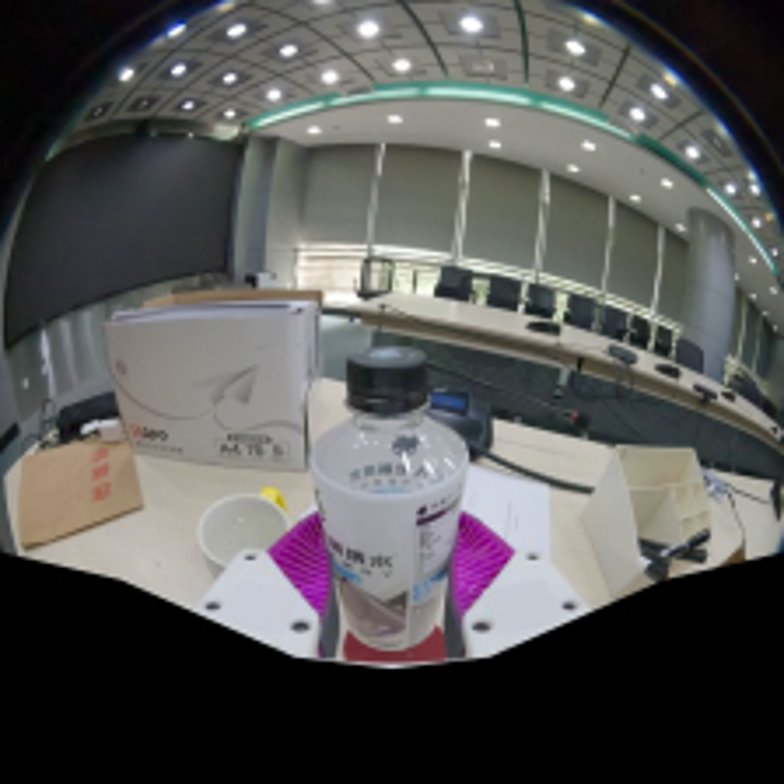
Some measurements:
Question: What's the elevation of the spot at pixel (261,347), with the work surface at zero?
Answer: 180 millimetres

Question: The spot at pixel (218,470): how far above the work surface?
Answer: 0 millimetres

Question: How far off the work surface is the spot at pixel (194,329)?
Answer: 202 millimetres

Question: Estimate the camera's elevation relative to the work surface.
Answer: 283 millimetres

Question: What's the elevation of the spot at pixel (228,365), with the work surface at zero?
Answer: 157 millimetres

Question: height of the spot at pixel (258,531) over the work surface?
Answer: 48 millimetres

